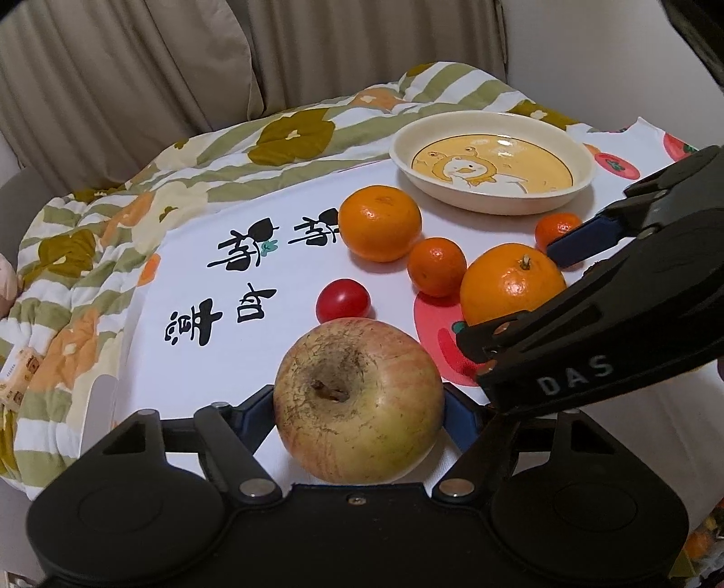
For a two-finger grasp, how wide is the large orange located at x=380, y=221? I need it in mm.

57 mm

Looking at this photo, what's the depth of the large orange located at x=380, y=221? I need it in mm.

213 mm

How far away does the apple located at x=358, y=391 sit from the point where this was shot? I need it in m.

0.116 m

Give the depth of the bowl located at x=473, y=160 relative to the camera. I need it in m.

0.304 m

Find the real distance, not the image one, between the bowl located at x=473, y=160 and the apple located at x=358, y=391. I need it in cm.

28.9 cm

